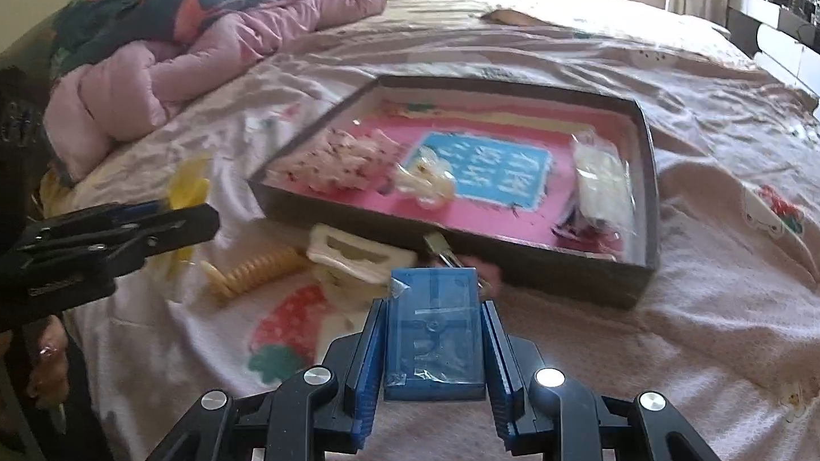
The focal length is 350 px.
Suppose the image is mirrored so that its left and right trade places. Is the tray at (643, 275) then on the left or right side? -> Left.
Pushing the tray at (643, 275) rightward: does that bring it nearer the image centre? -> No.
